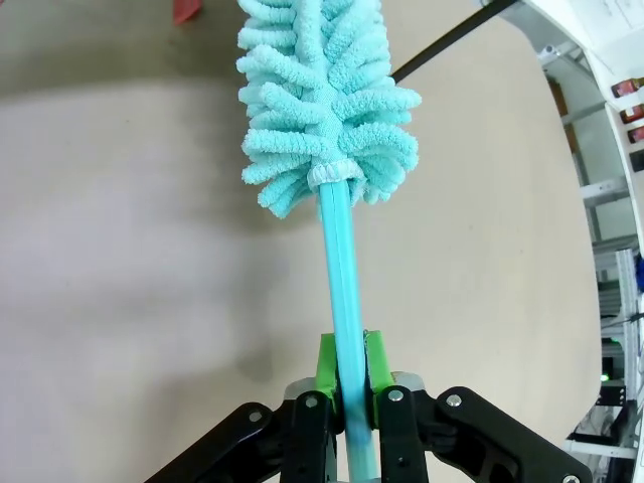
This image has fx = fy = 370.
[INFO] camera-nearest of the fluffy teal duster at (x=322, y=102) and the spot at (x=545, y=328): The fluffy teal duster at (x=322, y=102).
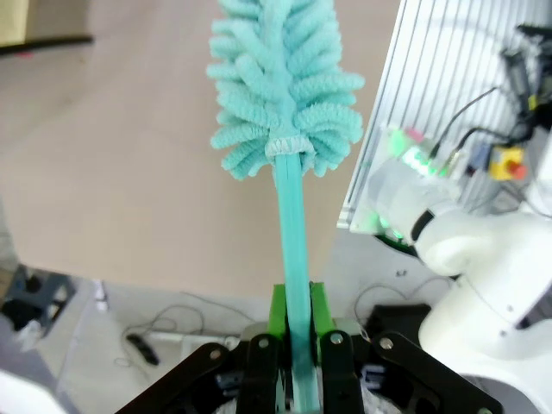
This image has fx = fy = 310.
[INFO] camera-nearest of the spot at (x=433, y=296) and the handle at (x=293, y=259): The handle at (x=293, y=259).
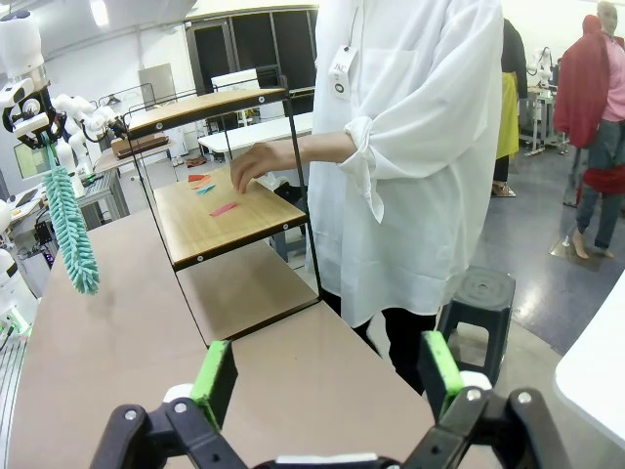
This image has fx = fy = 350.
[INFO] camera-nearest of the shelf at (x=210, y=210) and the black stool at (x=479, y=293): The shelf.
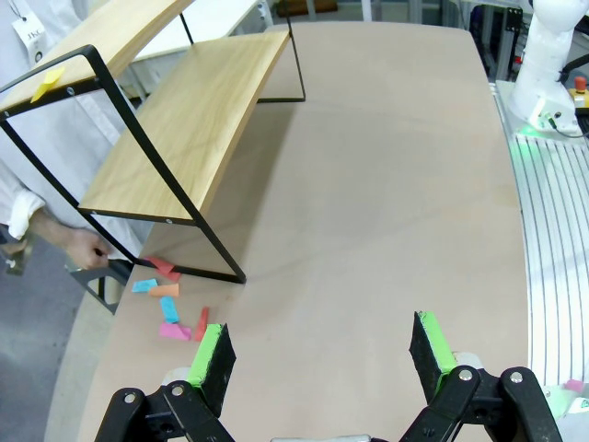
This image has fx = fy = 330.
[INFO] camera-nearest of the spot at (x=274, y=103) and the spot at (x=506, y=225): The spot at (x=506, y=225).
